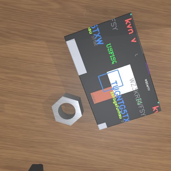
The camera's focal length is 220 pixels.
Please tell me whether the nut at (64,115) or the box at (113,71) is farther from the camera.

nut

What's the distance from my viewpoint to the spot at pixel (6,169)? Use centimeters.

37

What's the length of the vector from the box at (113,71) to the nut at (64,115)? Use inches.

4

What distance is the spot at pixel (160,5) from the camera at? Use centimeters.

29

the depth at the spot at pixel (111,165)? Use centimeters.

35

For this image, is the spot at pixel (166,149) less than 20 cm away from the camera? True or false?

false

